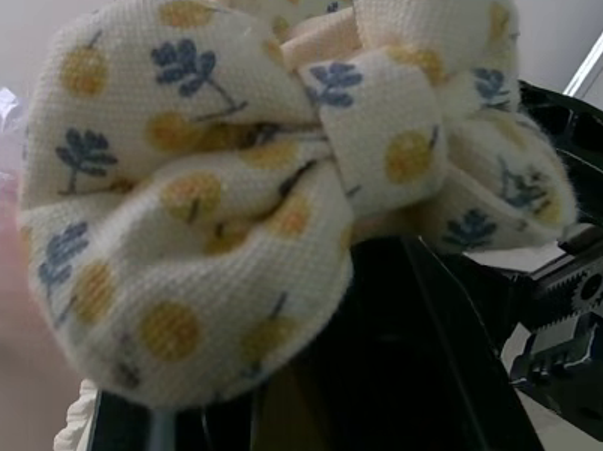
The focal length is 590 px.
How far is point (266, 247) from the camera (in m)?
0.06
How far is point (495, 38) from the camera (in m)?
0.06
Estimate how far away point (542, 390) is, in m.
0.14
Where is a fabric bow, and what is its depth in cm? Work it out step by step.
Position in the image: (212, 161)
Edges: (29, 245), (516, 91)
Size in the image = √((516 − 29)² + (245 − 91)²) = 511 px
Real size ≈ 5.4 cm
Distance from the camera = focal length × real size / size in the image = 590 × 5.4 / 511 = 6.2 cm
